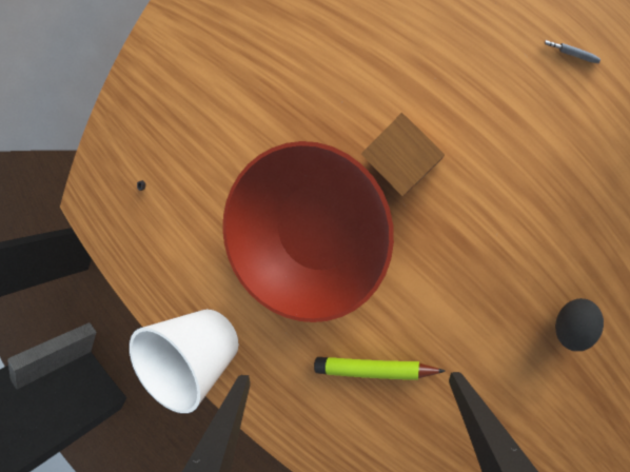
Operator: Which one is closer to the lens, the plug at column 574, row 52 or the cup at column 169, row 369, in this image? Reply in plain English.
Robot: Should be the plug.
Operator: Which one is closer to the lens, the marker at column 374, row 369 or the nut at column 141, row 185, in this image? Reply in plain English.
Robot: Should be the marker.
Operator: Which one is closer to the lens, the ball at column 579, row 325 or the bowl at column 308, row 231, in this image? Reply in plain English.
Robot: Should be the ball.
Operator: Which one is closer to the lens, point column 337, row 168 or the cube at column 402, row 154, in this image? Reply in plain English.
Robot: Should be the cube at column 402, row 154.
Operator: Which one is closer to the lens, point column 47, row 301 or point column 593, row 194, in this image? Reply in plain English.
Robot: Should be point column 593, row 194.
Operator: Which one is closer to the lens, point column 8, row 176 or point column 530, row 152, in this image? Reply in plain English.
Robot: Should be point column 530, row 152.
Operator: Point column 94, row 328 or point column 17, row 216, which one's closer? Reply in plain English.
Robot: That would be point column 94, row 328.
